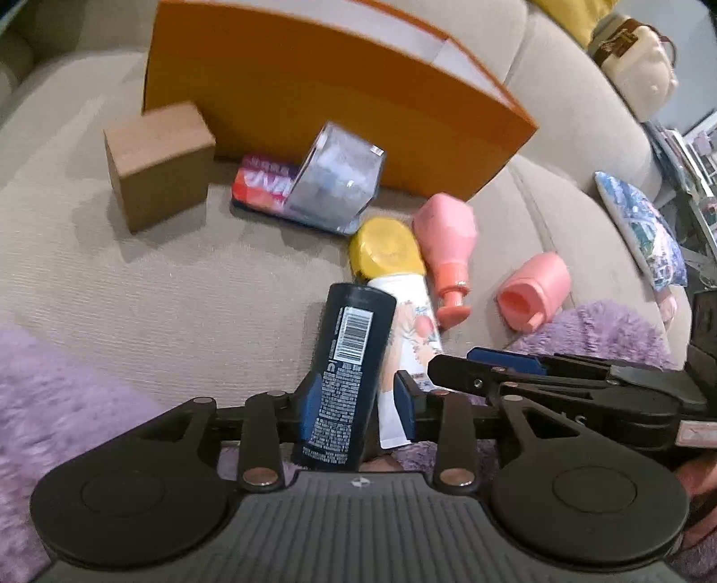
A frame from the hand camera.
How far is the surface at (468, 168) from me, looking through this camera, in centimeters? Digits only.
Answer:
26.1
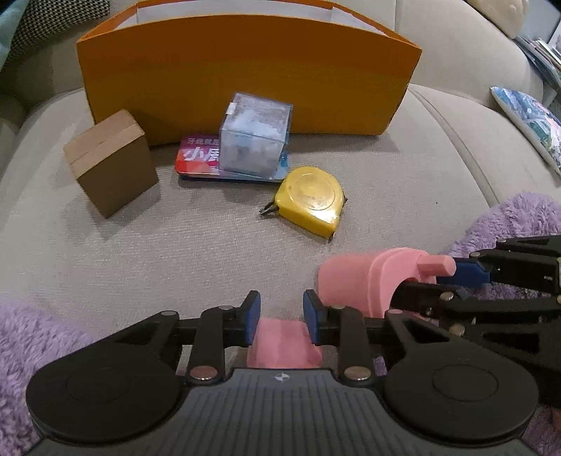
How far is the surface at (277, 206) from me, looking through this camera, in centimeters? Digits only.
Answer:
19.7
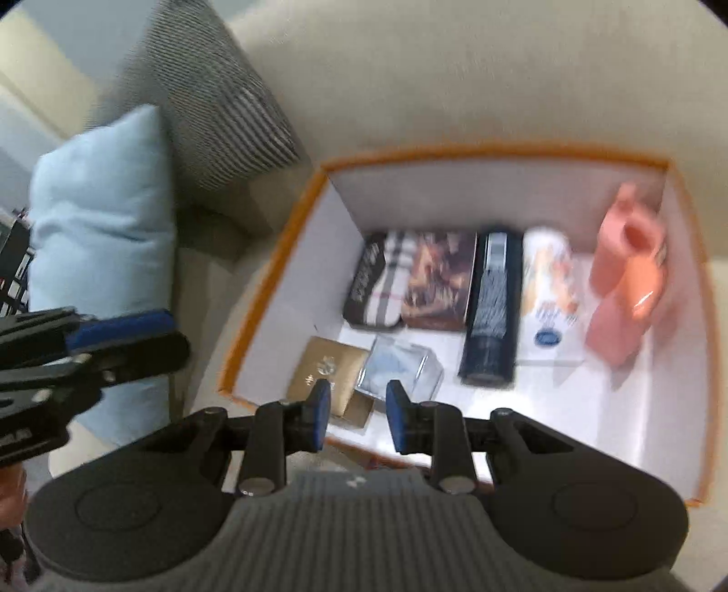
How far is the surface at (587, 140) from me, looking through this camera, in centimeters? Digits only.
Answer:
22.3
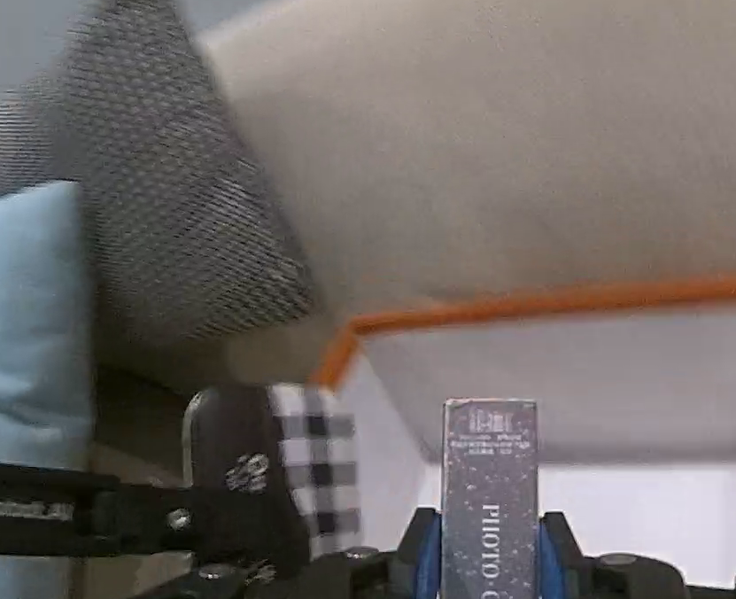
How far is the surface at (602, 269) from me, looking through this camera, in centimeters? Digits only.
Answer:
34.0
